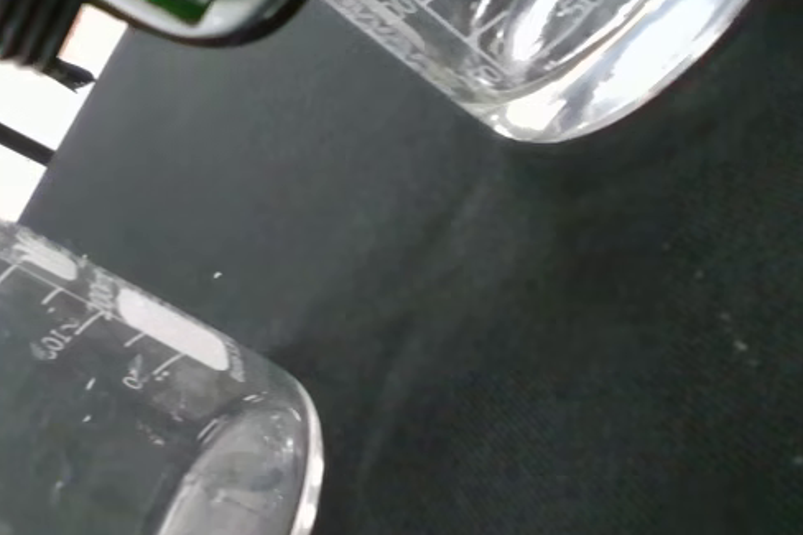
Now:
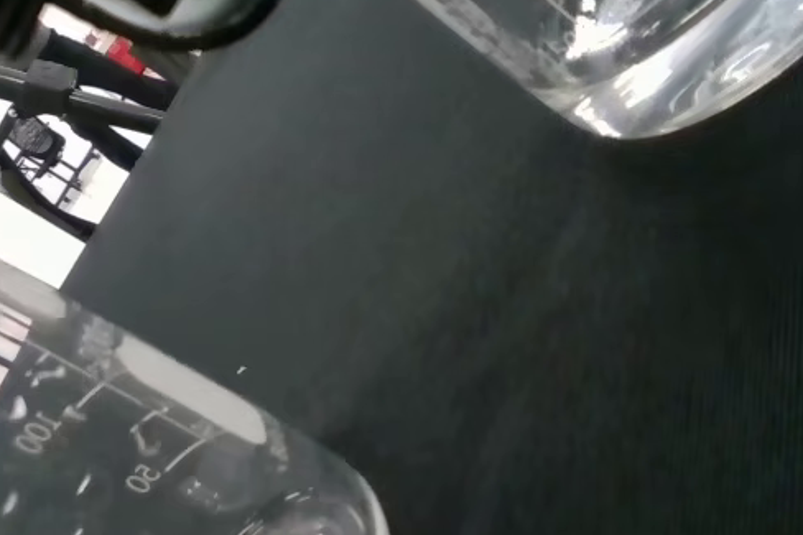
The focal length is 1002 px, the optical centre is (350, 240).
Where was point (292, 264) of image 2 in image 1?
[263, 183]
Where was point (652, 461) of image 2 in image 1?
[495, 399]
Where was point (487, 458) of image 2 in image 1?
[393, 381]
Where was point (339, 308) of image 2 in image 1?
[298, 235]
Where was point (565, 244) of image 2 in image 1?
[467, 217]
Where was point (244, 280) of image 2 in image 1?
[222, 190]
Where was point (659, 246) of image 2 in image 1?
[526, 233]
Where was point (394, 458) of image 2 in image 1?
[329, 371]
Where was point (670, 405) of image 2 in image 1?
[512, 360]
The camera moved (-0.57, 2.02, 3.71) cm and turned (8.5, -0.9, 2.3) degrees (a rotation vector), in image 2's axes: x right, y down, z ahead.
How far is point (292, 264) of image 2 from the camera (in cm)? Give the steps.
In image 1: (263, 183)
Lens distortion: small
With the camera's turn undone = (263, 183) rotated by (-8.5, 0.9, -2.3) degrees = (279, 335)
Shift in y = 335 − 264 = 71 px
Pixels from centre = 335 − 240 = 95 px
Depth = (focal length × move down − pixels from centre × move ahead) ÷ shift = (1002 × 2.02 − 95 × 3.71) ÷ 71 = (2024.04 − 352.45) ÷ 71 = 1671.59 ÷ 71 = 23.5 cm
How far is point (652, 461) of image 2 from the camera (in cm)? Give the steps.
In image 1: (495, 399)
Lens distortion: small
With the camera's turn undone = (495, 399) rotated by (-8.5, 0.9, -2.3) degrees = (526, 550)
Shift in x = 526 − 652 = -126 px
Pixels from centre = 526 − 350 = 176 px
Depth = (focal length × move right − pixels from centre × move ahead) ÷ shift = (1002 × (-0.57) − 176 × 3.71) ÷ (-126) = (-571.14 − 652.96) ÷ (-126) = -1224.1 ÷ (-126) = 9.7 cm
